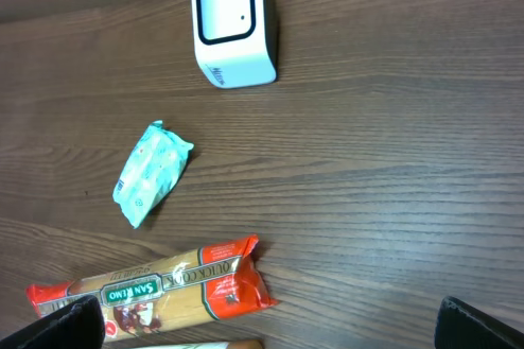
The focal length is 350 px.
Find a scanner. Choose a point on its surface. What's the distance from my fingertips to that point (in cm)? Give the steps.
Where the fingertips would meet: at (266, 315), depth: about 9.5 cm
Scanner: at (236, 40), depth: about 38.1 cm
Forward = object depth - fingertip depth = 38.1 - 9.5 = 28.6 cm
Right of the fingertips: about -3.5 cm
Down from the fingertips: about -20.0 cm
Distance = sqrt(forward^2 + right^2 + down^2) = sqrt(28.6^2 + (-3.5)^2 + (-20.0)^2) = 35.1 cm
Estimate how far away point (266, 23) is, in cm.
38.1
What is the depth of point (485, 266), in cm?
30.4
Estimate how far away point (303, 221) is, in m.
0.373
